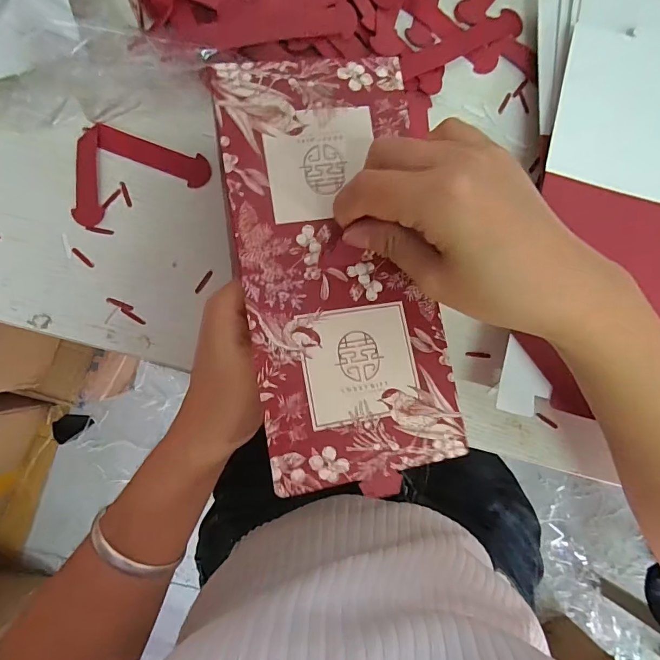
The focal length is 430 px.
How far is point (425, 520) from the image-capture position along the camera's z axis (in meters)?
0.338

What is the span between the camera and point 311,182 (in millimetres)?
220

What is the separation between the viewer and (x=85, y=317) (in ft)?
0.895

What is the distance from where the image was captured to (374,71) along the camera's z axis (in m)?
0.227

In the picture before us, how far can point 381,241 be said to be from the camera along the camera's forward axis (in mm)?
202

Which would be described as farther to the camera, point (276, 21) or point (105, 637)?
point (276, 21)

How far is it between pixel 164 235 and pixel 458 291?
0.195m

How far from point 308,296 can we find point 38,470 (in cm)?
101.0

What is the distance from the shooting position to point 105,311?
0.895ft

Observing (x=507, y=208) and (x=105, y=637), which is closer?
(x=507, y=208)

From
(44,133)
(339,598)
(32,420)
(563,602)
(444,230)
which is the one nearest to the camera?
(444,230)

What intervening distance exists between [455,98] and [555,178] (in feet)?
0.299

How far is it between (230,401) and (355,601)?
13.8cm

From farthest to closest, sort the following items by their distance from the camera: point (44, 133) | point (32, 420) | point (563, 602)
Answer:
point (563, 602), point (32, 420), point (44, 133)

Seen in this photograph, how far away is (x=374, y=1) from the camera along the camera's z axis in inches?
11.19

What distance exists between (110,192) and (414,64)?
21.9 centimetres

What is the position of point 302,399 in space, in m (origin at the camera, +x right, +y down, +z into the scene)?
(-0.013, 0.033, 0.204)

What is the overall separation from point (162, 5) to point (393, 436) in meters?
0.286

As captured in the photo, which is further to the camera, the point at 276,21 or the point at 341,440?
the point at 276,21

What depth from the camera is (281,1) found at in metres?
0.272

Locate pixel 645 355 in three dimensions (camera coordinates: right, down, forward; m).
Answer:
(0.132, 0.011, 0.179)

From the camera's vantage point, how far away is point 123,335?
0.894 ft

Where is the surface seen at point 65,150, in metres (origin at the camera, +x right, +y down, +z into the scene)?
(-0.167, -0.113, 0.270)
